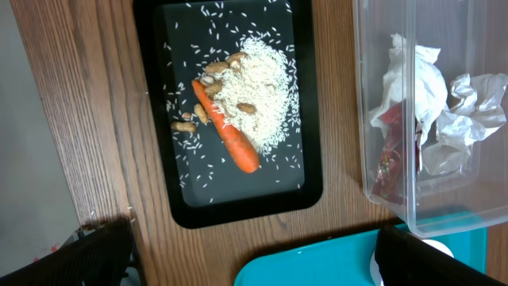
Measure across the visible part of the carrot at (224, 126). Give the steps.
Actual size ≈ 12.8 cm
Opposite edges: (194, 80), (254, 170)
Apparent size = √((254 − 194)² + (170 − 80)²) = 108 px
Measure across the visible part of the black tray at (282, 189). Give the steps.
Actual size ≈ 20.4 cm
Opposite edges: (153, 114), (317, 102)
Apparent size = √((317 − 153)² + (114 − 102)²) = 164 px
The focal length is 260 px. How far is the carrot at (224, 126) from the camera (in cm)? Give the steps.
Depth = focal length × actual size ÷ apparent size = 260 × 12.8 ÷ 108 = 30.8 cm
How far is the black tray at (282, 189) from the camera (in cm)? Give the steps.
Depth = focal length × actual size ÷ apparent size = 260 × 20.4 ÷ 164 = 32.3 cm
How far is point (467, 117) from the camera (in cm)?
31.9
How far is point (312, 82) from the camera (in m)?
0.333
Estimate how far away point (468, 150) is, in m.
0.336
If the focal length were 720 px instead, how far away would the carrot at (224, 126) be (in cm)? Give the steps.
Depth = focal length × actual size ÷ apparent size = 720 × 12.8 ÷ 108 = 85.3 cm
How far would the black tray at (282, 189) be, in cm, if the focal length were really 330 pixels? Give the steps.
Depth = focal length × actual size ÷ apparent size = 330 × 20.4 ÷ 164 = 41.0 cm
